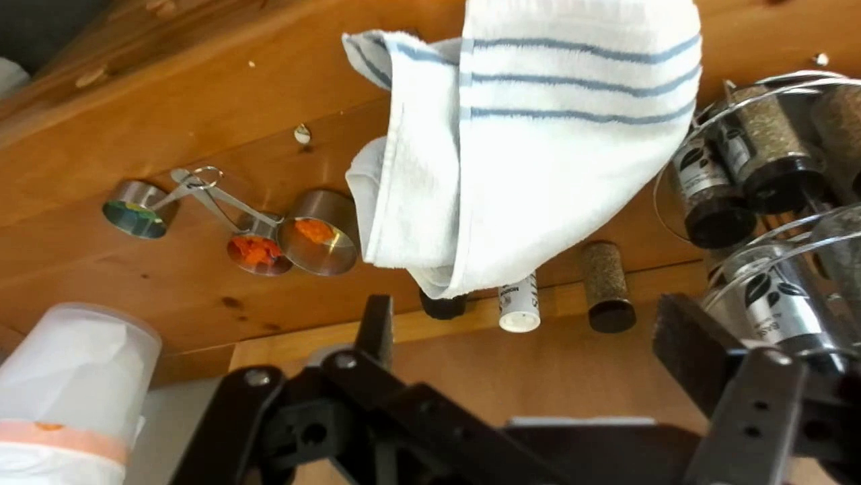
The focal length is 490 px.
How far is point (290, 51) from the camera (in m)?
0.377
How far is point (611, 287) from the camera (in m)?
0.505
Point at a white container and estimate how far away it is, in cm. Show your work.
Position in the image: (519, 306)
Edge pixels: (499, 306), (538, 302)
Size in the image = sqrt((538 - 499)^2 + (306 - 302)^2) = 39 px
True size ≈ 3.7 cm
Depth = focal length * true size / size in the image = 490 * 3.7 / 39 = 46.5 cm
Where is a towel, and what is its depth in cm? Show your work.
Position in the image: (539, 168)
Edge pixels: (360, 152), (680, 142)
Size in the image = sqrt((680 - 360)^2 + (152 - 142)^2) = 320 px
True size ≈ 23.1 cm
Depth = focal length * true size / size in the image = 490 * 23.1 / 320 = 35.4 cm
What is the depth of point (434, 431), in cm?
8.5
